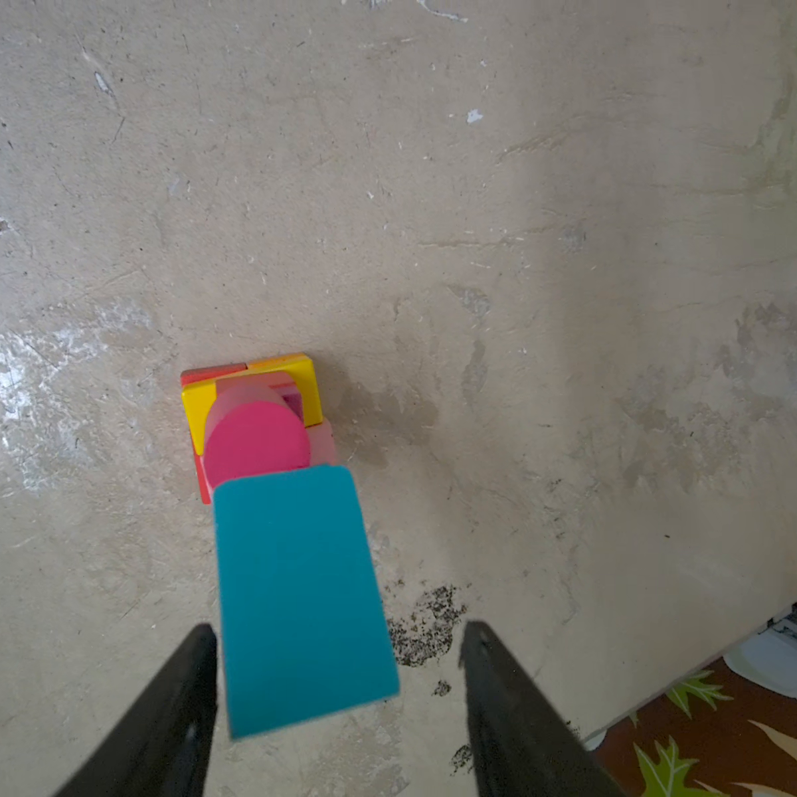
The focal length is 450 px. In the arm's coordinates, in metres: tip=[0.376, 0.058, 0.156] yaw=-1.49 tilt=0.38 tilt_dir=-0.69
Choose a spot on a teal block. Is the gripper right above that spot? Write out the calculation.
Teal block: at (306, 645)
Where the gripper would land: (332, 652)
Offset right in the image ~ -0.007 m
Offset up in the image ~ 0.012 m
Image right, in the arm's axes = (cos(yaw), sin(yaw)) = (cos(-1.49), sin(-1.49)) = (0.081, -0.997)
Image up, in the arm's axes = (-sin(yaw), cos(yaw)) = (0.997, 0.081)
Move = offset right * image right + offset up * image up = -0.007 * (0.081, -0.997) + 0.012 * (0.997, 0.081) = (0.011, 0.008) m
New position = tip + move = (0.376, 0.058) + (0.011, 0.008) = (0.387, 0.066) m
Distance to move = sqrt(0.011**2 + 0.008**2) = 0.014 m
Lined up (within 0.02 m)? 0.014 < 0.02, so yes
